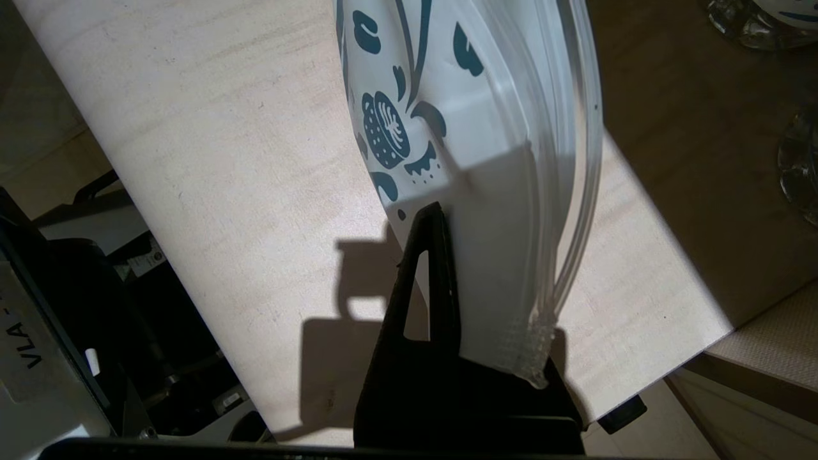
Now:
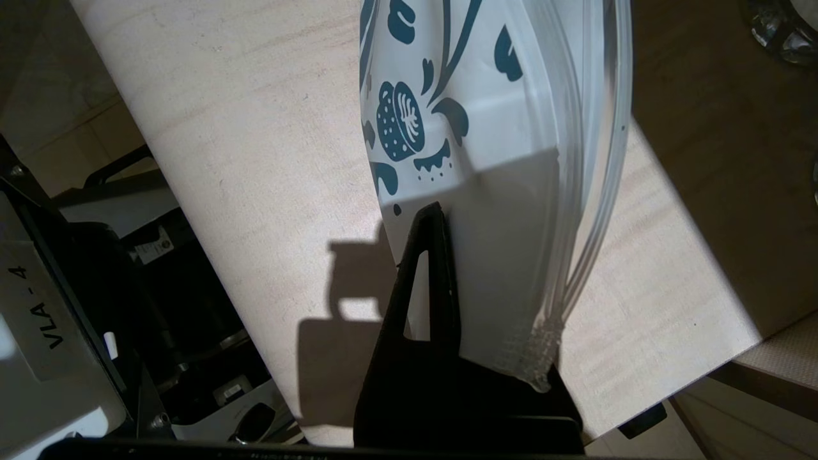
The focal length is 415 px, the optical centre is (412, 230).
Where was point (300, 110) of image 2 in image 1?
[256, 118]
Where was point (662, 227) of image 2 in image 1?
[627, 220]
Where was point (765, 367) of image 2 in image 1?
[738, 358]
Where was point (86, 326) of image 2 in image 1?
[67, 344]
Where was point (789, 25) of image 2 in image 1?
[745, 12]
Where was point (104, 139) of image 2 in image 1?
[94, 154]
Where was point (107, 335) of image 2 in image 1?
[89, 351]
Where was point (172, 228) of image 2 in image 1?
hidden
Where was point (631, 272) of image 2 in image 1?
[597, 267]
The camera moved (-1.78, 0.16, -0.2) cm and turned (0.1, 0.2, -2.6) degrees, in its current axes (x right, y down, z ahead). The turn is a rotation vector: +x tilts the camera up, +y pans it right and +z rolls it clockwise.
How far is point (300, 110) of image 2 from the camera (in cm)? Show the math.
In image 1: (256, 118)
Lens distortion: small
With the camera's turn undone = (256, 118) rotated by (-0.1, -0.2, 2.6) degrees = (260, 112)
Parallax in x = 260 − 300 = -40 px
Pixels from centre = 260 − 412 = -152 px
Depth = (focal length × move right − pixels from centre × move ahead) / parallax = (415 × (-1.78) − (-152) × (-0.2)) / (-40) = (-738.7 − 30.4) / (-40) = -769.1 / (-40) = 19.2 cm
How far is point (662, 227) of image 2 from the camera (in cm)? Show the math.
In image 1: (627, 220)
Lens distortion: small
With the camera's turn undone = (627, 220) rotated by (-0.1, -0.2, 2.6) degrees = (625, 230)
Parallax in x = 625 − 662 = -37 px
Pixels from centre = 625 − 412 = 213 px
Depth = (focal length × move right − pixels from centre × move ahead) / parallax = (415 × (-1.78) − 213 × (-0.2)) / (-37) = (-738.7 − (-42.6)) / (-37) = -696.1 / (-37) = 18.8 cm
